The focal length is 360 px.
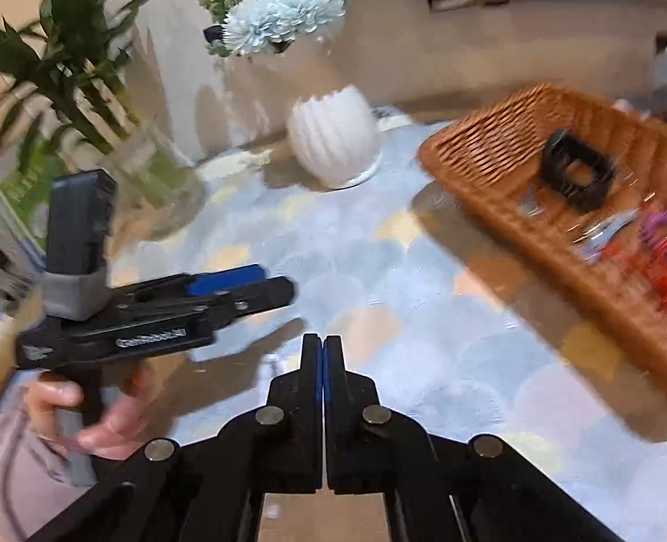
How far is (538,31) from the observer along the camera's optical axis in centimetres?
30.5

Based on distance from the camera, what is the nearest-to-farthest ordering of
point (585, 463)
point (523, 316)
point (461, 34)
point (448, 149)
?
point (585, 463) < point (523, 316) < point (448, 149) < point (461, 34)

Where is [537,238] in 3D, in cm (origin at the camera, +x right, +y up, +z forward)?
(11.1, 1.6, 16.9)

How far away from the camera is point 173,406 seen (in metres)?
0.27

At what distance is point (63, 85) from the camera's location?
291mm

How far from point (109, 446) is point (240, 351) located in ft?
0.44

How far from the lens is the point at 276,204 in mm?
418

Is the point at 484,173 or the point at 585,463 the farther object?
the point at 484,173

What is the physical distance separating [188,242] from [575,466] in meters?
0.47

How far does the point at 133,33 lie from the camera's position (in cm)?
37.6

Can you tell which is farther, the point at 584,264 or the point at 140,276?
the point at 140,276

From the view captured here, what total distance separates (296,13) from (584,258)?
270 mm

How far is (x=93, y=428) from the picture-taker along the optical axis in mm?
172

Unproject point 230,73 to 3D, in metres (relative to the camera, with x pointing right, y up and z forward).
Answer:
(-0.142, 0.276, 0.426)

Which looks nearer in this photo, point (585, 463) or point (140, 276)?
point (585, 463)

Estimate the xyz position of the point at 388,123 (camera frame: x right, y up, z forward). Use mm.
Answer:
(69, 182, 411)

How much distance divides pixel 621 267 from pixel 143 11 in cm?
61.5

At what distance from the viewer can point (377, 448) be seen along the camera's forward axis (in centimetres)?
7.6

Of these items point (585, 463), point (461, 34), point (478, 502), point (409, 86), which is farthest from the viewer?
point (409, 86)

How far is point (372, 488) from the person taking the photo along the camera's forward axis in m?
0.07

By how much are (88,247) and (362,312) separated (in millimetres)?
190

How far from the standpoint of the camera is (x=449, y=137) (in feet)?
0.86

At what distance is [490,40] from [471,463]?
0.45 metres
